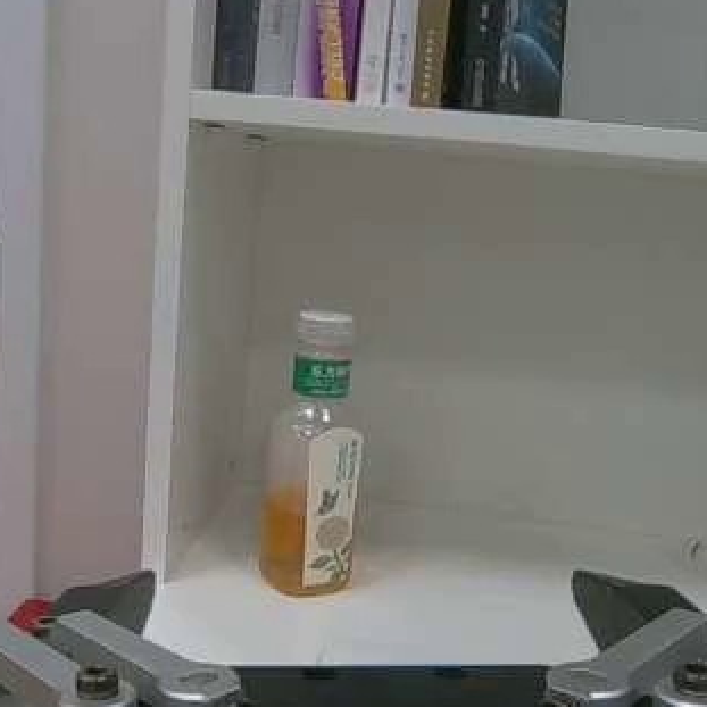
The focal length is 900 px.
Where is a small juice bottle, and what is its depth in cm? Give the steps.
Position in the image: (312, 460)
Endpoints: (301, 595), (328, 312)
Span in the image = √((328 - 301)² + (595 - 312)²) = 284 px
Physical span ≈ 20.4 cm
Depth = focal length · physical span / span in the image = 900 · 20.4 / 284 = 64.6 cm
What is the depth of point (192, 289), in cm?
63.7
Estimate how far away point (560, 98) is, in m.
0.760
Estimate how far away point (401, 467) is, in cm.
85.8
